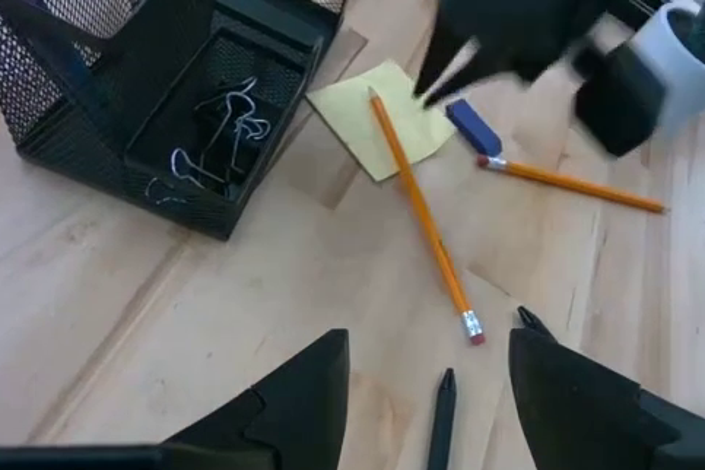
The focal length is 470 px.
Along the tool axis, the orange pencil at x=469, y=320 sits beyond the tool tip by 15.0 centimeters.
Seen from the gripper's frame, the fingertips reach the organizer at x=81, y=111 by moving 13.6 centimeters to the left, 5.0 centimeters up and 10.4 centimeters forward.
The gap between the jaw tips and the black pen at x=440, y=442 is about 14.4 centimeters.
Measured against the claw, the blue eraser at x=476, y=132 lies right.
